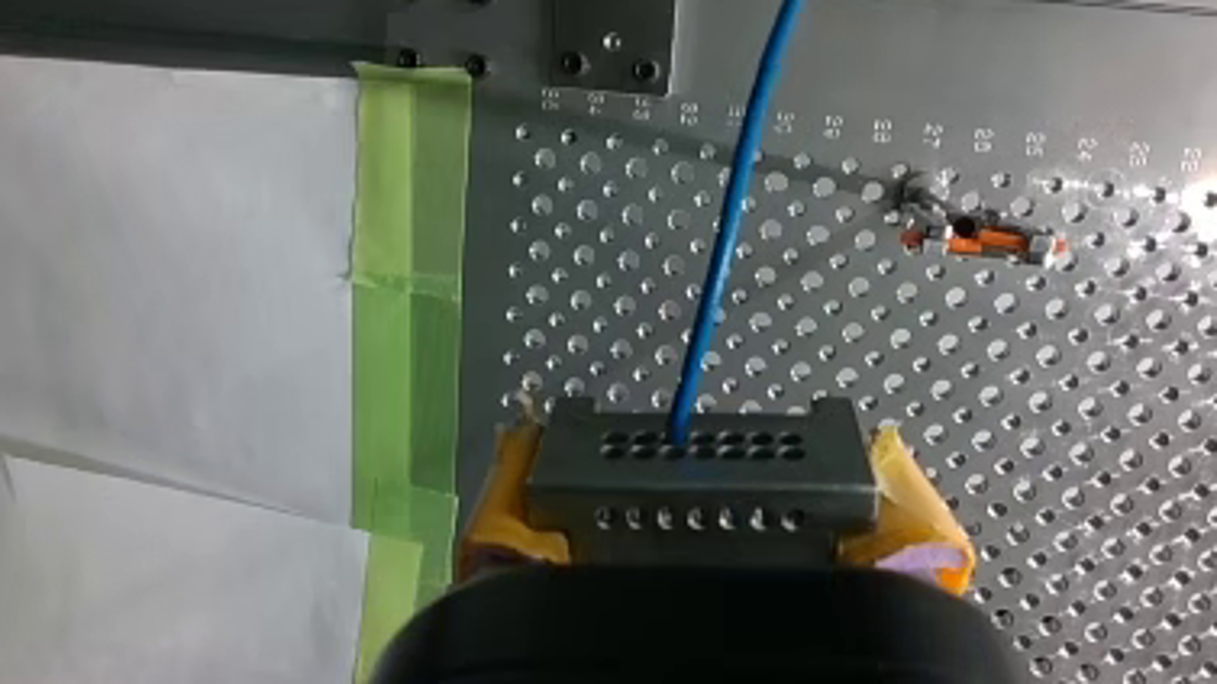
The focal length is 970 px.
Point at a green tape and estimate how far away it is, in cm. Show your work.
Location: (414, 101)
Endpoints: (352, 370), (455, 374)
Apparent size = sqrt((455 - 352)^2 + (374 - 370)^2) = 103 px
Physical size ≈ 4.9 cm
Distance = focal length * physical size / apparent size = 970 * 4.9 / 103 = 46.1 cm
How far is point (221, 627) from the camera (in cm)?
49.4
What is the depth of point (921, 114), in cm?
39.4
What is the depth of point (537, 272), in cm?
42.8
